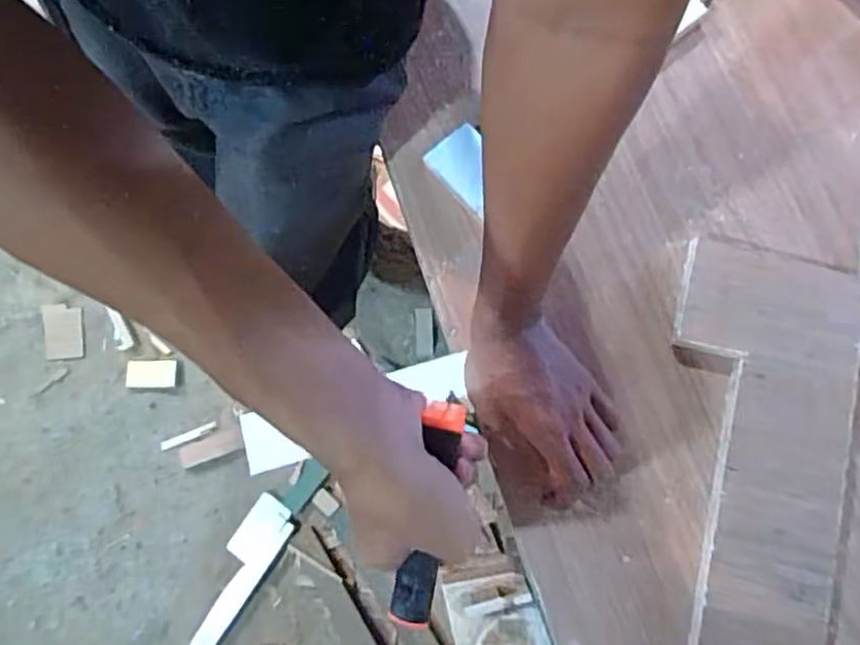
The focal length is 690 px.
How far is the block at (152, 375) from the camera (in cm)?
132.9
